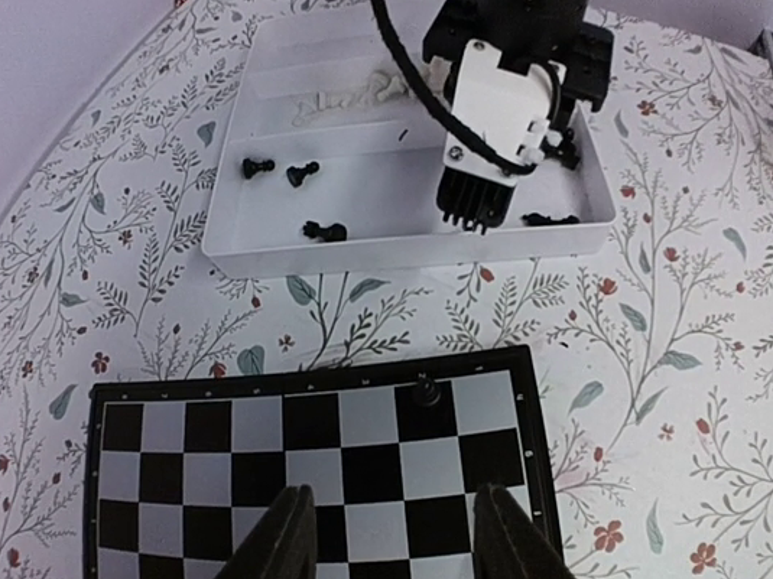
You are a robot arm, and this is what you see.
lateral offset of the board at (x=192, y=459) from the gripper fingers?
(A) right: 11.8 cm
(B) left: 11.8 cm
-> (B) left: 11.8 cm
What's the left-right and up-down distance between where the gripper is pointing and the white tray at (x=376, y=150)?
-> left: 1.4 cm; up: 0.3 cm
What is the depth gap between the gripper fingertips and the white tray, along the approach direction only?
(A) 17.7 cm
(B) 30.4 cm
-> (B) 30.4 cm
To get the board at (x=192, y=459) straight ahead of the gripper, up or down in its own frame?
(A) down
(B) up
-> (A) down
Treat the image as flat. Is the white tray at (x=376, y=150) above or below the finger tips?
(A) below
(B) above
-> (B) above
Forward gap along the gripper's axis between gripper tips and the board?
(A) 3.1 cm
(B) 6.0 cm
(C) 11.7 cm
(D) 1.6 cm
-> (C) 11.7 cm
